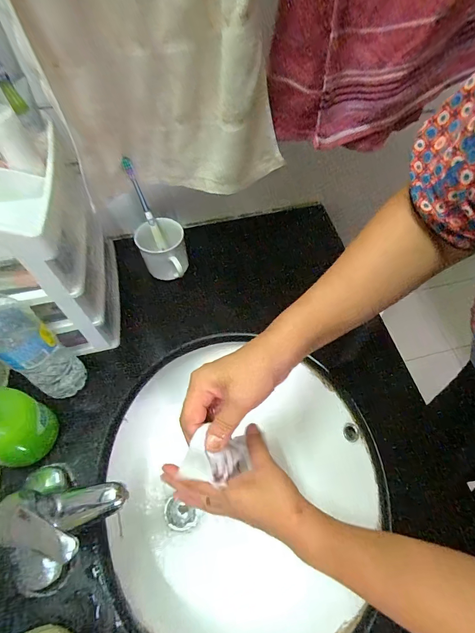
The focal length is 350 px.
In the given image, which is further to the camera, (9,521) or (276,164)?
(276,164)

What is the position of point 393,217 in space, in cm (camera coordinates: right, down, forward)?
(15.2, -9.5, 34.1)

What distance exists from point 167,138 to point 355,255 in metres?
0.318

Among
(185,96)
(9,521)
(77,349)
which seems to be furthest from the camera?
(77,349)

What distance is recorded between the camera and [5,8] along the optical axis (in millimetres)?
347

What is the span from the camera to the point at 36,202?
18.28 inches

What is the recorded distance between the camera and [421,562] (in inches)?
10.28

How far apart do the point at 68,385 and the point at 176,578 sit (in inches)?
12.73

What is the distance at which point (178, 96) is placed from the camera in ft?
1.462

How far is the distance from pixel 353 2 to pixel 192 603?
0.738 meters

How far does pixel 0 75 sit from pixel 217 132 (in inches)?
9.96

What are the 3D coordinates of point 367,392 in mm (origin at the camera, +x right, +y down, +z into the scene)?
(202, 118, 522)

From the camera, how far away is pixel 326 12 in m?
0.390

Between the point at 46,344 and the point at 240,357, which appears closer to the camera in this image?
the point at 240,357

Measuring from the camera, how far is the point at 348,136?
458 millimetres

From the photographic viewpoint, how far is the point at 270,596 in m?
0.466

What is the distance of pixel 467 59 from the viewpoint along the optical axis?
42.1 cm

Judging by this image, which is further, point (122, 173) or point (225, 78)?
point (122, 173)

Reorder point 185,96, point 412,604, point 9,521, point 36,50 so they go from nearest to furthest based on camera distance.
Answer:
point 412,604 < point 9,521 < point 36,50 < point 185,96

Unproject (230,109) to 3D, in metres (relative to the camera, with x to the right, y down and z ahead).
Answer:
(-0.006, -0.230, 0.416)

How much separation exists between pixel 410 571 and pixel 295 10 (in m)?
0.530

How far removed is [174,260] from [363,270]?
33.9cm

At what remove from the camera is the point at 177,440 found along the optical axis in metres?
0.647
